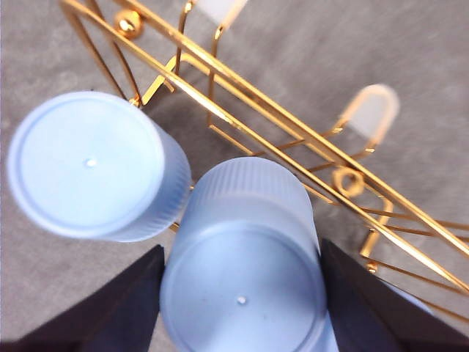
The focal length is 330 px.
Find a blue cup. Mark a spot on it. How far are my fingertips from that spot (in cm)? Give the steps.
Where the fingertips would meet: pixel (243, 254), depth ≈ 12.3 cm
Blue cup: pixel (243, 285), depth ≈ 10.8 cm
Ahead = object depth - fingertip depth = 10.8 - 12.3 = -1.5 cm
Right of the fingertips ≈ 0.0 cm
Down from the fingertips ≈ 0.7 cm
Distance = √(ahead² + right² + down²) = √((-1.5)² + 0.0² + 0.7²) = 1.7 cm
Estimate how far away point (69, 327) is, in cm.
7.2
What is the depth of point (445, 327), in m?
0.071
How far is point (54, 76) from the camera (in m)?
0.264
